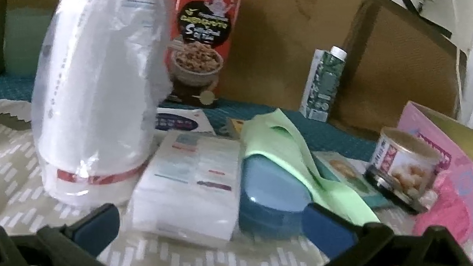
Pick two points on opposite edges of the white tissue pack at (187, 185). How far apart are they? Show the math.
True size: about 6.1 cm
Edge pixels: (142, 176), (238, 196)
Size in the image = sqrt((238 - 142)^2 + (196 - 176)^2) = 98 px
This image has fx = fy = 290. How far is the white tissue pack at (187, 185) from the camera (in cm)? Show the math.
Distance = focal length * true size / size in the image = 290 * 6.1 / 98 = 18.1 cm
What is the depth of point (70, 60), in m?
0.15
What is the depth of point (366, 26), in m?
0.48
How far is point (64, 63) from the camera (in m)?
0.15
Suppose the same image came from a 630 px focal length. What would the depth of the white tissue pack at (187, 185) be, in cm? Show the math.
Distance = focal length * true size / size in the image = 630 * 6.1 / 98 = 39.2 cm
